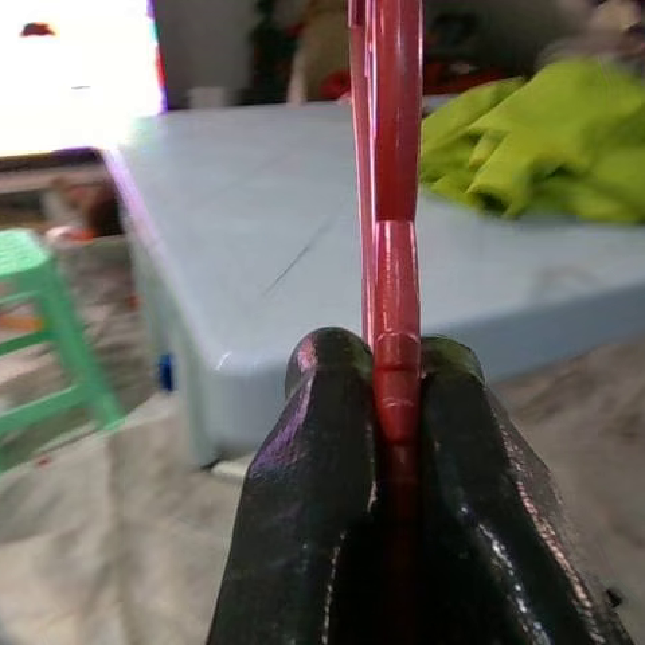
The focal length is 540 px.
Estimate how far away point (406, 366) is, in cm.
7.7
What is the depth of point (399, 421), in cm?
7.3
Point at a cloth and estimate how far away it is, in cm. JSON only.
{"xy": [577, 140], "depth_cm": 38.4}
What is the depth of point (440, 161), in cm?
46.1
